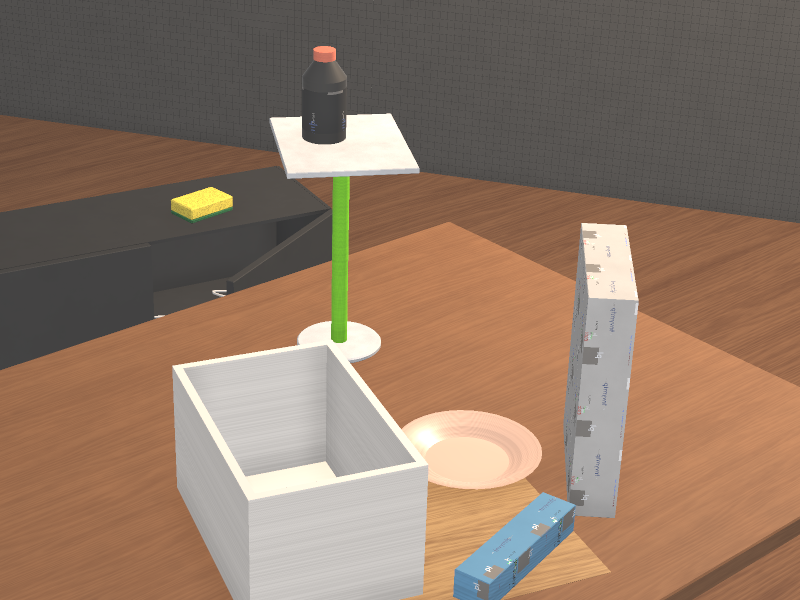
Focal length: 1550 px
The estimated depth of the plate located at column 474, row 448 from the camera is 2.00 m.
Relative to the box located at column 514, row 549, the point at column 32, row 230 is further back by 0.89 m.
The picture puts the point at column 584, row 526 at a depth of 1.86 m.
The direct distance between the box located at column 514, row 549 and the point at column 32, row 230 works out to 1.23 m.
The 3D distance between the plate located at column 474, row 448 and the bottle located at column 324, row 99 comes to 0.50 m.
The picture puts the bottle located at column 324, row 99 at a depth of 2.07 m.
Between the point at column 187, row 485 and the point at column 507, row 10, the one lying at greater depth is the point at column 507, row 10.
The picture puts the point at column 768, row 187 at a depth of 4.36 m.
